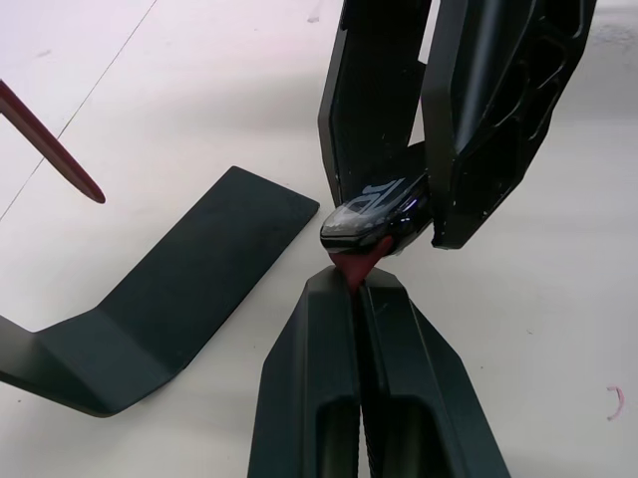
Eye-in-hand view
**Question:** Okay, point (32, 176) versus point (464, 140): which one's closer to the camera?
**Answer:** Point (464, 140)

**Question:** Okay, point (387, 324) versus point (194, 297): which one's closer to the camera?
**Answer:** Point (387, 324)

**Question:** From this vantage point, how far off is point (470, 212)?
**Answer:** 0.079 m

